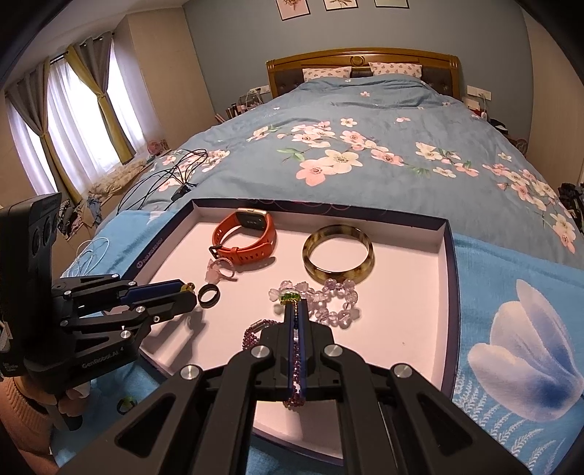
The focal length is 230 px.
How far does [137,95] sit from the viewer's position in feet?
5.01

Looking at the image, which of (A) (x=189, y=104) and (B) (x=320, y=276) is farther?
(A) (x=189, y=104)

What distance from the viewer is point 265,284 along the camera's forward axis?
0.19 m

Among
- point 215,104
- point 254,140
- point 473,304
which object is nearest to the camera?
point 473,304

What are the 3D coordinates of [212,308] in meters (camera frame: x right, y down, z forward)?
(-0.070, 0.048, 0.183)

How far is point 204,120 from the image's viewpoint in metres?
2.28

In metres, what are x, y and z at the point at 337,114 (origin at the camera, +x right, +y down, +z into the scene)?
(0.172, -0.537, 0.737)

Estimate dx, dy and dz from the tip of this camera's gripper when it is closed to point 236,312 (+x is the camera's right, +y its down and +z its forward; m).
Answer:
(-0.048, 0.012, 0.047)

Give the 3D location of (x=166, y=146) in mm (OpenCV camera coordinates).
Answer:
(-1396, -1180, 1984)

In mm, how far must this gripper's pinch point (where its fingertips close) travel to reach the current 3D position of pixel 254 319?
53

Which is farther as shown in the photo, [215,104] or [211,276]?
[215,104]

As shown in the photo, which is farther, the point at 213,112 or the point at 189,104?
the point at 213,112

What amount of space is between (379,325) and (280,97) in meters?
1.76

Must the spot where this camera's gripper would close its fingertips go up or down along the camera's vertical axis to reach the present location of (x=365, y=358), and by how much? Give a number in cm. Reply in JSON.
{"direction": "down", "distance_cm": 3.3}

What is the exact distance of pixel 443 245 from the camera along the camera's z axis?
0.16 metres

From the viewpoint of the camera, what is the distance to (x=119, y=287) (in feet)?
0.47

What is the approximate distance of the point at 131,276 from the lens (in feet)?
0.66

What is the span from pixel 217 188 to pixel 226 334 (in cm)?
39.2

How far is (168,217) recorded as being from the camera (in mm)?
310

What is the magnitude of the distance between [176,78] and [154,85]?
30.4 cm

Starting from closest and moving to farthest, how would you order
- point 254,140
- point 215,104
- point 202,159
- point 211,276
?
point 211,276
point 254,140
point 202,159
point 215,104

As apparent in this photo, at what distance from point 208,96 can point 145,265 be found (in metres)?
2.92

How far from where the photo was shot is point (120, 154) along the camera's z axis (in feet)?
5.55

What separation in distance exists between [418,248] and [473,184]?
0.38 metres

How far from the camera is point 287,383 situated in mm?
67

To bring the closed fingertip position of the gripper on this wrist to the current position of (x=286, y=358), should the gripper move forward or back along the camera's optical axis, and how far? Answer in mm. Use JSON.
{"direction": "back", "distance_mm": 51}

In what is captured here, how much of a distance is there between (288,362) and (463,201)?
43.2cm
